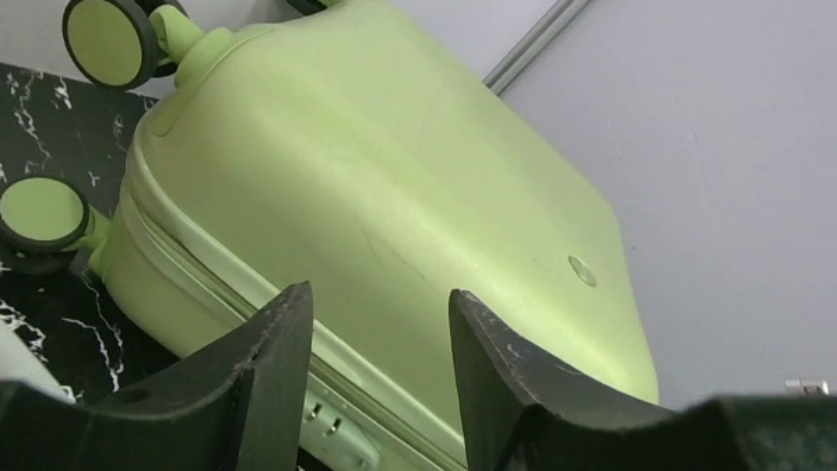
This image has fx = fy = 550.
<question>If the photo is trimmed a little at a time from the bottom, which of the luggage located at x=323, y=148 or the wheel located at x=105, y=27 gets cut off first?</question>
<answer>the luggage</answer>
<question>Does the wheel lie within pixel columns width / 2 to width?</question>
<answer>no</answer>
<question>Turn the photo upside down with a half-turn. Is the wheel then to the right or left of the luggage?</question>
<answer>right</answer>
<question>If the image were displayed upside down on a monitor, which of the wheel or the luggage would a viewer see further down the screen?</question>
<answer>the wheel</answer>
